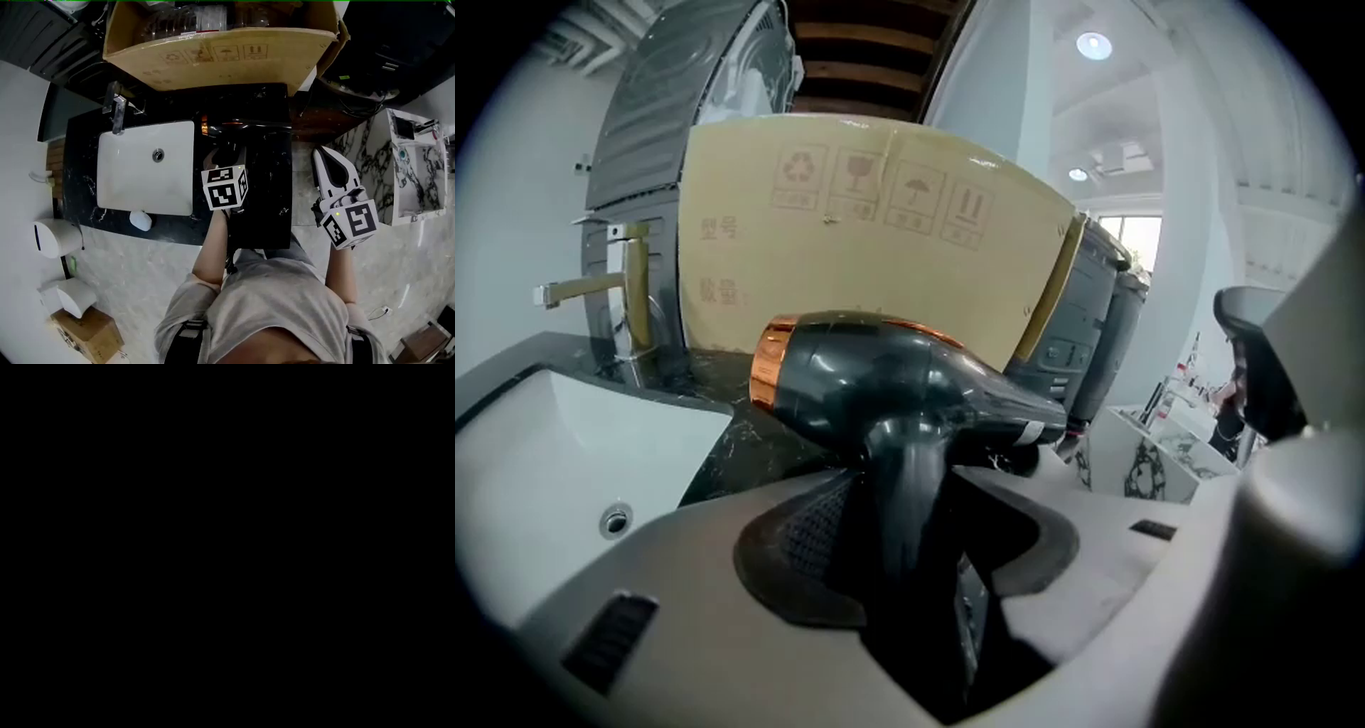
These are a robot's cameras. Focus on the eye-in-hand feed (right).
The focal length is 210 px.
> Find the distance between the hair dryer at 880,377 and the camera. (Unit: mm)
around 94 mm
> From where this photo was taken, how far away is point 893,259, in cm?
around 22.2 cm
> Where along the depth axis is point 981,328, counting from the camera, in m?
around 0.294 m
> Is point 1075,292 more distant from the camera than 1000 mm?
no
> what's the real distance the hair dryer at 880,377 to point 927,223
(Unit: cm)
around 19.4 cm
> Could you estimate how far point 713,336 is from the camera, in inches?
around 9.3 in
